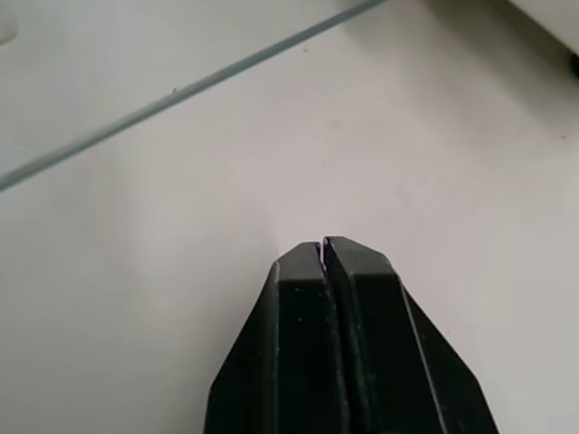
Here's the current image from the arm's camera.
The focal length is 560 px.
Which is the more faraway one, pixel (88, 92) or pixel (221, 400)?
[A] pixel (221, 400)
[B] pixel (88, 92)
Answer:
B
From the camera, how far is pixel (564, 103)?
[A] 4 inches
[B] 2 inches
[C] 7 inches
[D] 3 inches
Answer:
C
Distance of pixel (400, 214) from the lens?
[A] 3 inches
[B] 19 inches
[C] 6 inches
[D] 11 inches
Answer:
C
Would pixel (535, 166) be more than 4 inches from the camera in this shot?
[A] Yes
[B] No
Answer:
A
